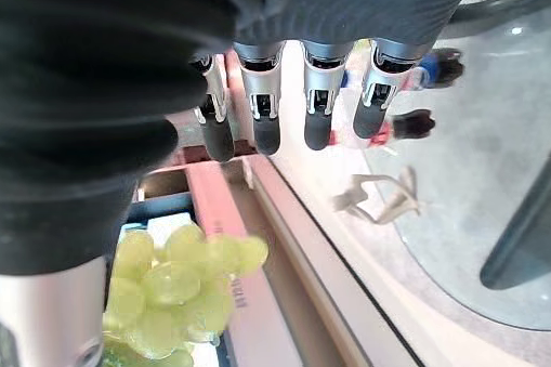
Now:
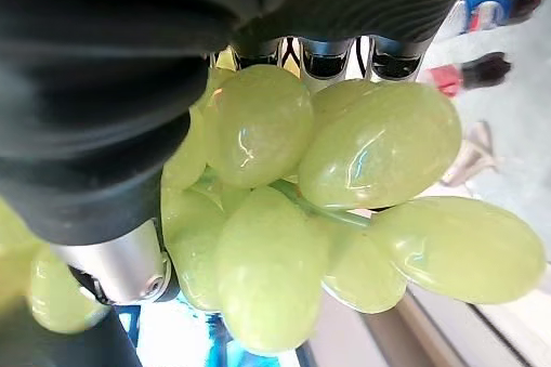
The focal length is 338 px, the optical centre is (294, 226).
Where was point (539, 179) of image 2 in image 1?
[456, 222]
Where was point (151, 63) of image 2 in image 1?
on the gripper
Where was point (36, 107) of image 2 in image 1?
on the gripper
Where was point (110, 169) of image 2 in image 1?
on the gripper
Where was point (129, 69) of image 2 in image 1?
on the gripper
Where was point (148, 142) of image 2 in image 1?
on the gripper
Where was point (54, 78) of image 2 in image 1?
on the gripper
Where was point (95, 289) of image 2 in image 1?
on the gripper
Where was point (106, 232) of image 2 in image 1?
on the gripper
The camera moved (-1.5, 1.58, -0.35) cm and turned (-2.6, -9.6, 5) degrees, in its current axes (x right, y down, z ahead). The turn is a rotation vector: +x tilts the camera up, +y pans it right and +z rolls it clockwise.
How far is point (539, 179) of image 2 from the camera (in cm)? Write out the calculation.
Match in image 1: (456, 222)
Lens distortion: small
Without the rotation = (456, 222) rotated by (2.6, 9.6, -5) degrees = (531, 187)
Shift in x = 531 - 539 = -8 px, too small to triangulate
Depth ~ 62.2 cm
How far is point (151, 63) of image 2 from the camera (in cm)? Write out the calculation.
Match in image 1: it moves with the camera, so can't triangulate
Depth ~ 4.7 cm
